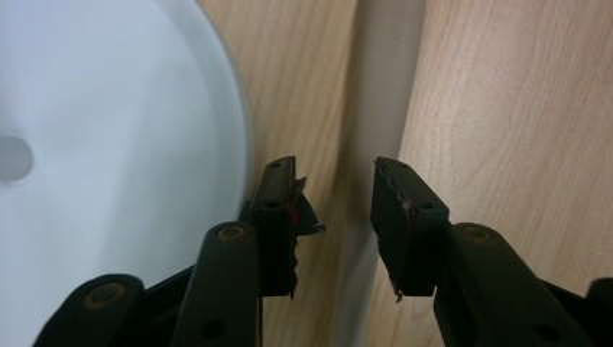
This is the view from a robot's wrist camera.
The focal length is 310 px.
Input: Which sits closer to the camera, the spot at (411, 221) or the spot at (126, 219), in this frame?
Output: Should be the spot at (411, 221).
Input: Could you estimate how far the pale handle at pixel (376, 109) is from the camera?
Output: About 0.135 m from the camera.
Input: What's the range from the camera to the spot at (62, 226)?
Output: Roughly 0.137 m.
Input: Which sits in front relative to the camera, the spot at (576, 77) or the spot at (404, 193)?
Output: Should be the spot at (404, 193).
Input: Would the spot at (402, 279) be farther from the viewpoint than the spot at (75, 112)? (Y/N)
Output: N
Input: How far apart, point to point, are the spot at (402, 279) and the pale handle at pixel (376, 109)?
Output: 0.079 m or so.
